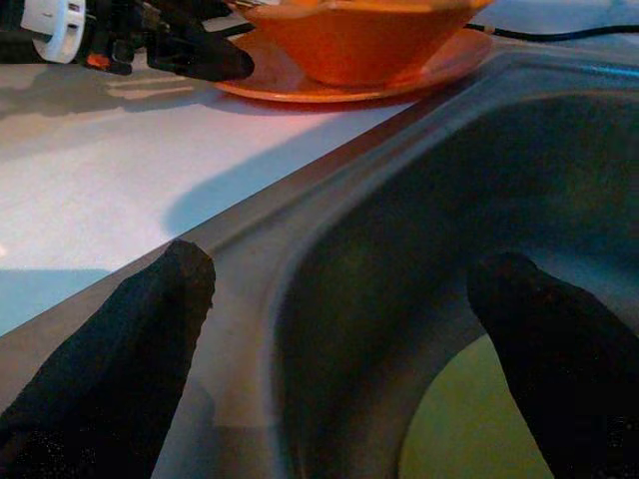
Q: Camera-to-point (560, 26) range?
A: Approximately 0.358m
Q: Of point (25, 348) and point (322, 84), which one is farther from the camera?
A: Point (322, 84)
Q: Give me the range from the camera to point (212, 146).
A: Approximately 0.238m
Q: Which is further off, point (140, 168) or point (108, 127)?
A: Point (108, 127)
